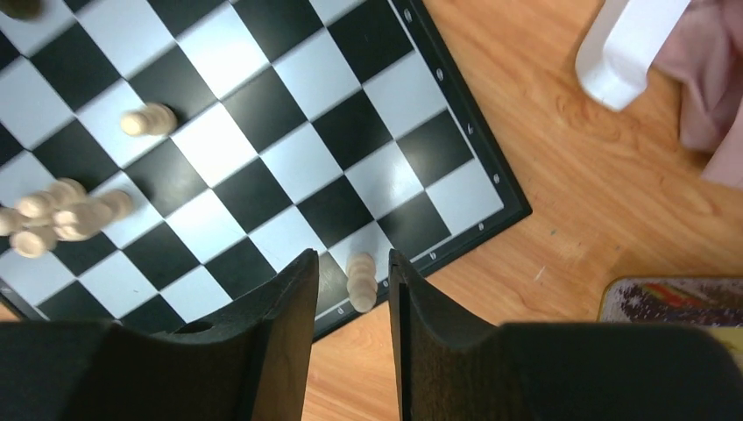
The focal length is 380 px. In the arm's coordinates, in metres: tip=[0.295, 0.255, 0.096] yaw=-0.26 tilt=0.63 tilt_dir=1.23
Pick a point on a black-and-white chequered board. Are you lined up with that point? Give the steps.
Black-and-white chequered board: at (331, 155)
Where the gripper would land if lowered vertically: (351, 218)
Gap right in the picture ~ -0.010 m
Gap up in the picture ~ 0.034 m
Picture right, in the arm's axes = (cos(yaw), sin(yaw)) = (cos(-0.26), sin(-0.26)) = (0.966, -0.257)
Picture up, in the arm's axes = (-sin(yaw), cos(yaw)) = (0.257, 0.966)
Move = gap right * picture right + gap up * picture up = -0.010 * (0.966, -0.257) + 0.034 * (0.257, 0.966) = (-0.001, 0.035) m
Goal = tip + move = (0.295, 0.255) + (-0.001, 0.035) = (0.294, 0.290) m
Length of the move = sqrt((-0.001)**2 + 0.035**2) = 0.035 m
Lined up (within 0.02 m)? 0.035 >= 0.02, so no
